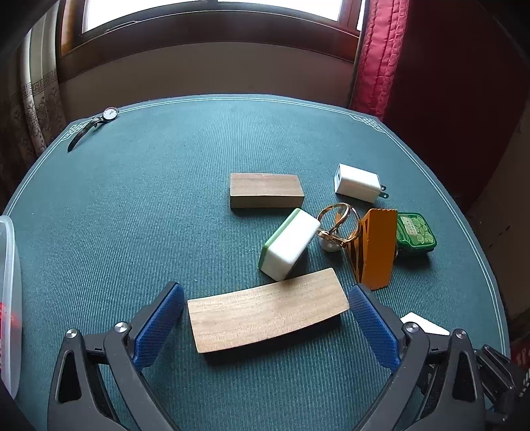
what is distance of the white block at pixel (288, 243) to the camera
Report lengths in inches. Round it. -> 4 inches or so.
What is the longest dimension of the white block at pixel (288, 243) (inches)? Round it. -> It comes to about 2 inches.
Does the white block at pixel (288, 243) fit in 0.3 inches of space side to side? Write 1 for yes and 0 for no. -> 0
